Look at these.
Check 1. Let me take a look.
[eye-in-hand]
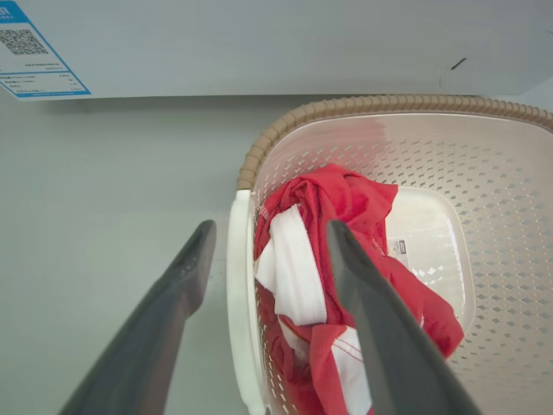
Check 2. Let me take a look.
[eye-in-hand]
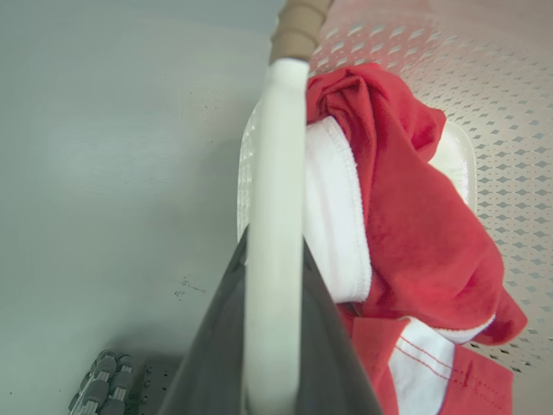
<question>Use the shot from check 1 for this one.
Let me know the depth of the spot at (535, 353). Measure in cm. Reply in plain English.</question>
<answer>That's 22.9 cm.</answer>
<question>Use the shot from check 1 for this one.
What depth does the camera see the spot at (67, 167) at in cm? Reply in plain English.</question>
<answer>Around 28.2 cm.</answer>
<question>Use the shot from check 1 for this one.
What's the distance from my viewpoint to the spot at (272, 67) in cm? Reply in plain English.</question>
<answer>It's 26.6 cm away.</answer>
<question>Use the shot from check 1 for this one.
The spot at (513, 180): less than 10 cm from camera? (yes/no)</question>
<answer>No</answer>
